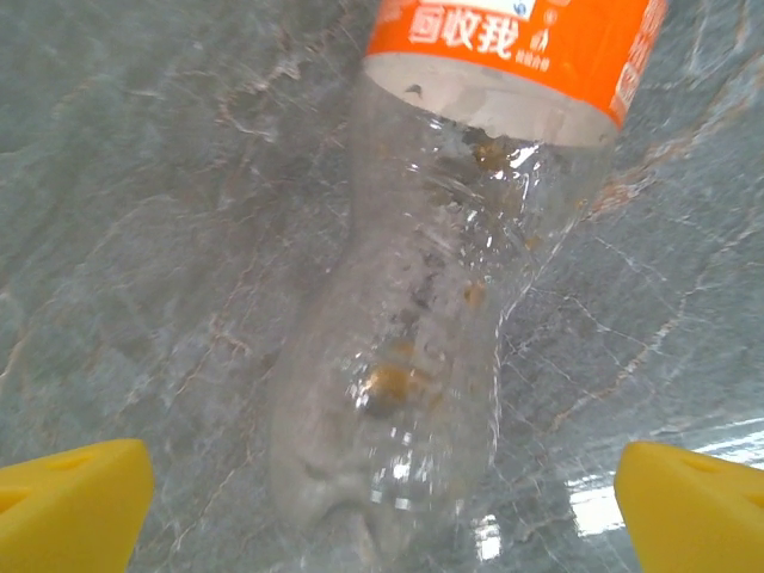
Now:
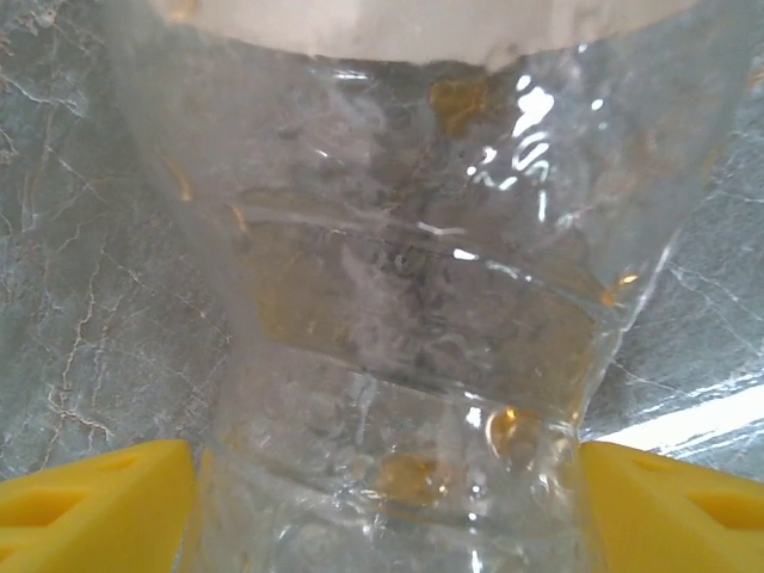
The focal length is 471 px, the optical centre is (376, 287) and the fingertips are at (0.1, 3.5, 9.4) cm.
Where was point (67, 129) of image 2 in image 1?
[260, 149]
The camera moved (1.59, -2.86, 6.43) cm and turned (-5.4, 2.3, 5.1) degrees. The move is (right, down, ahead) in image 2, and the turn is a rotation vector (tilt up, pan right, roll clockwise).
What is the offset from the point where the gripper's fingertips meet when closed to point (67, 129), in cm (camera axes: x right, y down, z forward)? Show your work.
In image 1: (260, 149)
Lens distortion: small
With the camera's turn undone = (260, 149) rotated by (5.4, -2.3, -5.1) degrees = (221, 110)
Parallax in x = 221 - 67 = 154 px
Pixels from centre = 221 - 376 = -155 px
Depth = (focal length * move right - pixels from centre * move ahead) / parallax = (471 * 1.59 - (-155) * 6.43) / 154 = (748.89 - (-996.65)) / 154 = 1745.54 / 154 = 11.3 cm
Right of the camera = (x - centre x) * depth / focal length = (67 - 376) * 11.3 / 471 = -7.4 cm
Down from the camera = (y - centre y) * depth / focal length = (129 - 287) * 11.3 / 471 = -3.8 cm
Offset = (right, down, depth) - fingertips = (-7.4, -3.8, 11.3) - (0.1, 3.5, 9.4) = (-7.5, -7.3, 1.9) cm
Would closing now pinch that exact spot? no
